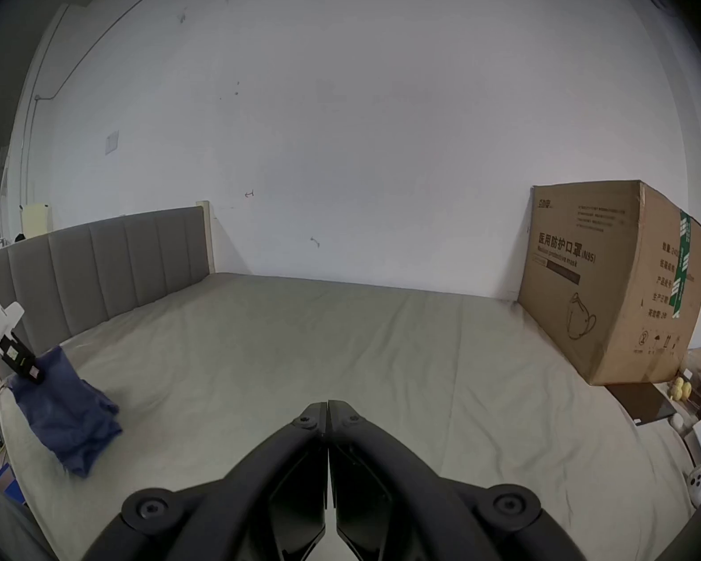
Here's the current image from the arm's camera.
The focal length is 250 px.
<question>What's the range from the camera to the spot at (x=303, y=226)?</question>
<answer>1088mm, roughly.</answer>
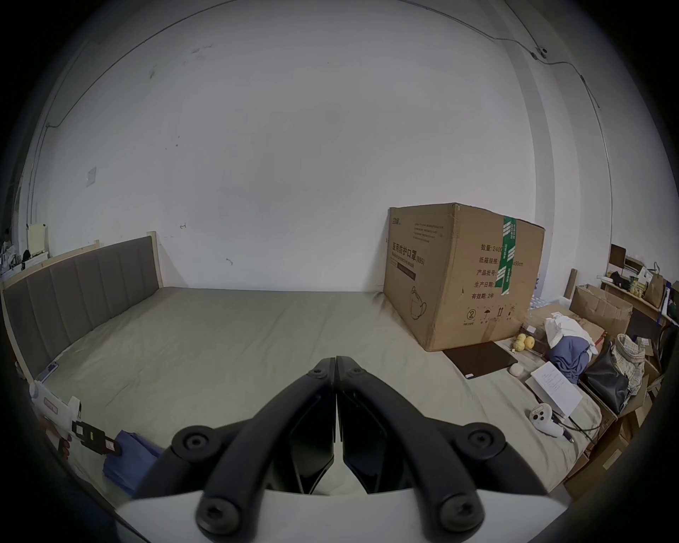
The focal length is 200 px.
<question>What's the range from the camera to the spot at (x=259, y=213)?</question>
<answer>1021mm, roughly.</answer>
